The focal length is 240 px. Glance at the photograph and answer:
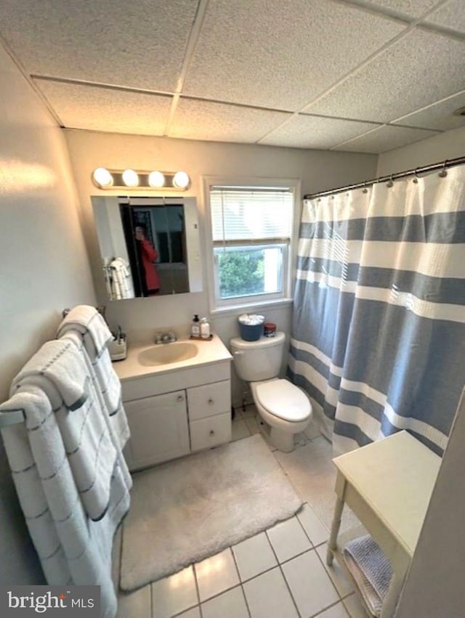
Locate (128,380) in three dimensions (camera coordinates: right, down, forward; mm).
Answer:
(-607, 421, 1417)

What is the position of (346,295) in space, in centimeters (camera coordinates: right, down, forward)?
(72, -9, 154)

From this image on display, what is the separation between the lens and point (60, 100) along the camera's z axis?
1015 millimetres

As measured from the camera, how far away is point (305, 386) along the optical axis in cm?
212

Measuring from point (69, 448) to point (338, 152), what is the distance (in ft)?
7.75

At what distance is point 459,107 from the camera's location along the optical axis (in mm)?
1161

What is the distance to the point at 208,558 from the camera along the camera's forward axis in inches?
47.9

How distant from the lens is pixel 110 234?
1504mm

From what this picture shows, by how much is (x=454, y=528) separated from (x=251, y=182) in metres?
1.84

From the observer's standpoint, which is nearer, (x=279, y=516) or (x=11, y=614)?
(x=11, y=614)

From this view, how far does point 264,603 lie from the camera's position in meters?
1.06

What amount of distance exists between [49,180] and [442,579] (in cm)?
173

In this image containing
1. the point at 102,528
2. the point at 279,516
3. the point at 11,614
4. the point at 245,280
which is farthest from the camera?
the point at 245,280

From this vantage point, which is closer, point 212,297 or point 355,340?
point 355,340

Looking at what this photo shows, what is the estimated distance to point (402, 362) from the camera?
1.21m

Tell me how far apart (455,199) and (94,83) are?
4.81ft

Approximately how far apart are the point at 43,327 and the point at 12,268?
0.25 metres

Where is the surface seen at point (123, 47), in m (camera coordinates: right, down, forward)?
(-0.33, -0.80, 0.74)

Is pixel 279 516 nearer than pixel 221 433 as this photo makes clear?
Yes

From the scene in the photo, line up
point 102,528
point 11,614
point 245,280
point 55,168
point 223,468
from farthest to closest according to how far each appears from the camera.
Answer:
point 245,280 > point 223,468 > point 55,168 > point 102,528 > point 11,614

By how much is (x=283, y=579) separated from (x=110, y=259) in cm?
193

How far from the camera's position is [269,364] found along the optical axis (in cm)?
194

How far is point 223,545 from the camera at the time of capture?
1257 mm
